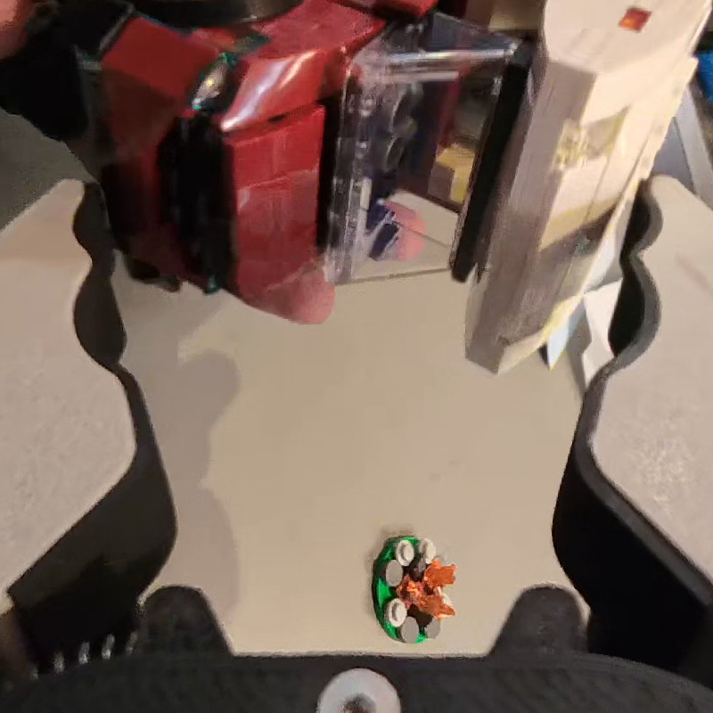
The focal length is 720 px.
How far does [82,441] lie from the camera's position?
0.078 m

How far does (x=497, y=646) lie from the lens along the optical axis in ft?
0.212

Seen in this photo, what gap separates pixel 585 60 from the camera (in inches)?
3.60

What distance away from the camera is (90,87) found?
10.5 cm

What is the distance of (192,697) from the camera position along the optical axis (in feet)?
0.187

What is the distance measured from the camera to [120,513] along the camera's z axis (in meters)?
0.074
